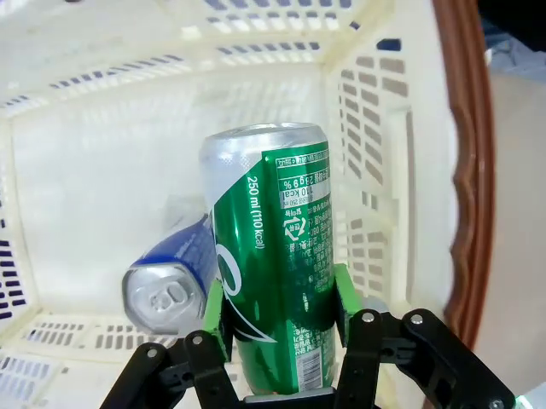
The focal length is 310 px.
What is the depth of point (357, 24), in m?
0.165
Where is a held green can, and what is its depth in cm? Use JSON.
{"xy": [278, 247], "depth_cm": 11.0}
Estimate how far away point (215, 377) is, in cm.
8.5
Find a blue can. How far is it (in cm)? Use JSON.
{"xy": [175, 273], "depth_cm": 16.7}
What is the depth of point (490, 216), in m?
0.092
